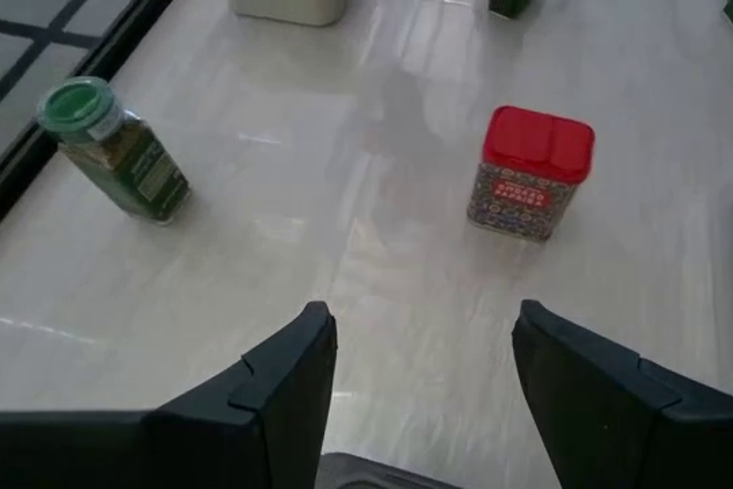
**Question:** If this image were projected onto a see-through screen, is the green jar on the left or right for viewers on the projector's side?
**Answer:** left

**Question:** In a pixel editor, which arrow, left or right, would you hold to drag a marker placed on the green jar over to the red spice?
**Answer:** right

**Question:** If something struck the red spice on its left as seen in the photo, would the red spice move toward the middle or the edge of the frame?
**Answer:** the edge

